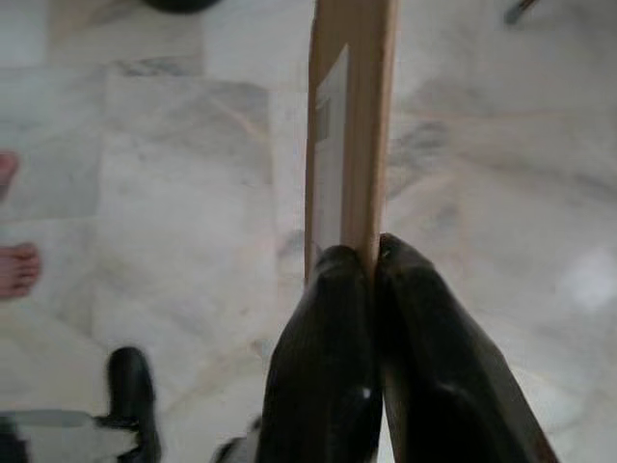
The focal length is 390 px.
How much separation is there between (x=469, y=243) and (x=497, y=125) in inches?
10.71

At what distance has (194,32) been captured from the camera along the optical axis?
82.4 cm

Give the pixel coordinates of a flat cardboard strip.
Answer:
(349, 124)

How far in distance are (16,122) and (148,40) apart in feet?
1.062

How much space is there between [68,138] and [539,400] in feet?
3.254

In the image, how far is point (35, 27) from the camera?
2.802ft

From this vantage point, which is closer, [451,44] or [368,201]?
[368,201]

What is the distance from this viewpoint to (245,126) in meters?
0.740

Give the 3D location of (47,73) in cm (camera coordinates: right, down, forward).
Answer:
(-55.8, -32.6, 83.5)

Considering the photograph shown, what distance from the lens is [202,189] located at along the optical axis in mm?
716

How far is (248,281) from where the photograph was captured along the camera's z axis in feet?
2.231

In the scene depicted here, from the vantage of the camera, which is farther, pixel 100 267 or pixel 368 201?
pixel 100 267

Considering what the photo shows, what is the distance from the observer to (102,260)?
0.699m

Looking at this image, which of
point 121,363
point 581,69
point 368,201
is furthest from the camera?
point 581,69

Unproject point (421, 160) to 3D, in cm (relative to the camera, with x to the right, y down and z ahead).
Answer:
(20.8, -12.1, 71.7)

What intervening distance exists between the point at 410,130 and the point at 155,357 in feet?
1.994

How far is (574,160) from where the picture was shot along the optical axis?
2.609 ft

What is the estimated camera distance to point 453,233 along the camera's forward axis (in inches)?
26.97
